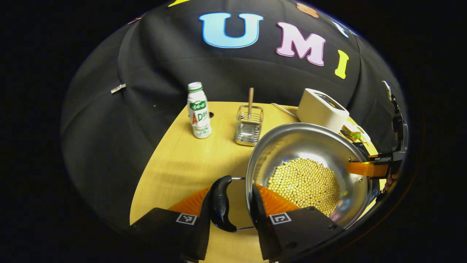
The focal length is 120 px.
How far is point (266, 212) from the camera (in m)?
0.07
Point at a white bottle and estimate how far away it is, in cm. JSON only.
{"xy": [199, 110], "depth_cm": 30.7}
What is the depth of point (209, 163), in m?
0.31
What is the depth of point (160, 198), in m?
0.19
